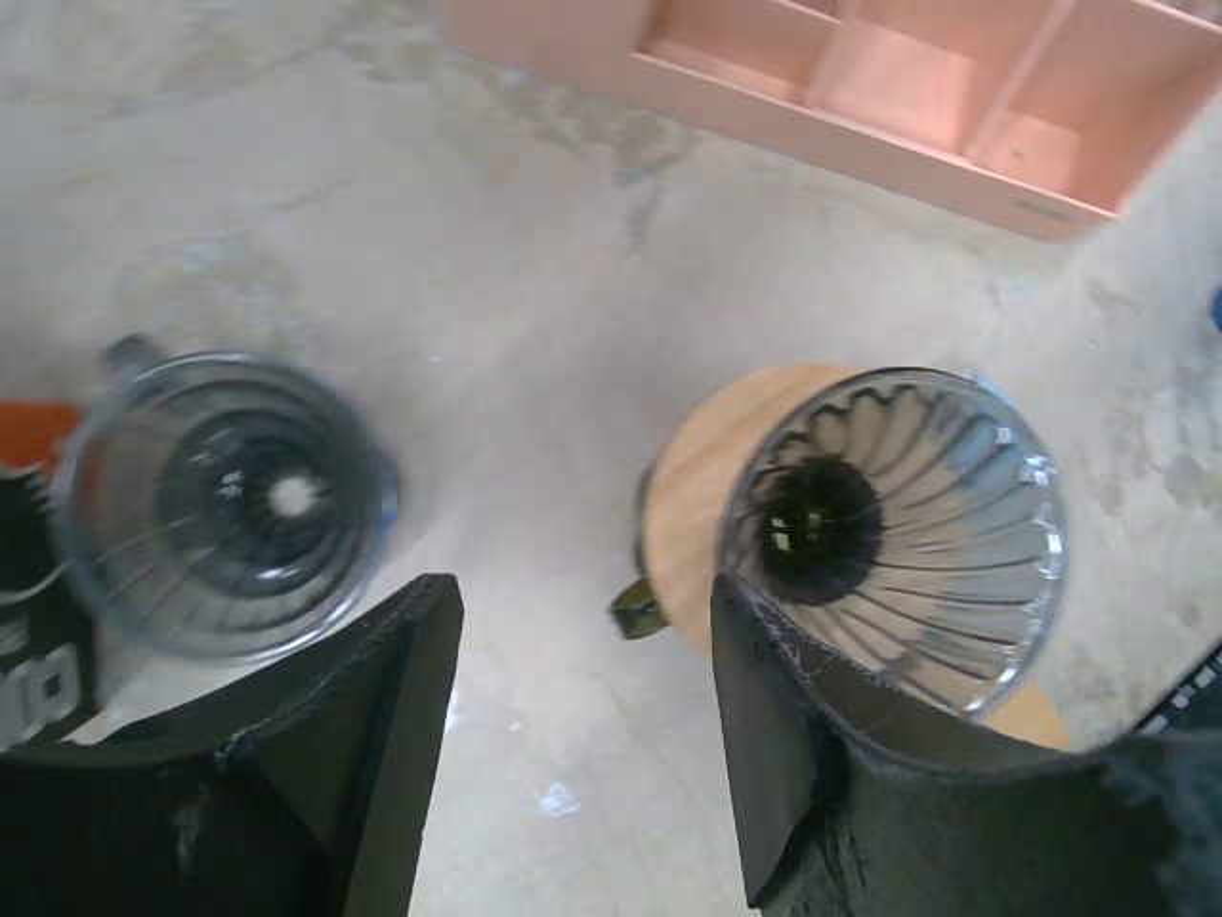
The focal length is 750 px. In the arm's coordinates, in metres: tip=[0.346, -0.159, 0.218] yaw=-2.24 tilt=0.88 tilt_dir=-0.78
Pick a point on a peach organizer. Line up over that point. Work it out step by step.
Peach organizer: pixel (986, 71)
Spot straight below the gripper: (539, 536)
Error right in the picture ≈ 0.203 m
Error up in the picture ≈ 0.218 m
Picture right, in the arm's axes = (cos(yaw), sin(yaw)) = (cos(-2.24), sin(-2.24)) = (-0.620, -0.784)
Picture up, in the arm's axes = (-sin(yaw), cos(yaw)) = (0.784, -0.620)
Move = error right × picture right + error up × picture up = 0.203 × (-0.620, -0.784) + 0.218 × (0.784, -0.620) = (0.045, -0.294) m
Goal = tip + move = (0.346, -0.159) + (0.045, -0.294) = (0.391, -0.453) m
Length of the move = √(0.045² + (-0.294)²) = 0.297 m
Lined up before the move (within 0.02 m)? 0.297 ≥ 0.02, so no
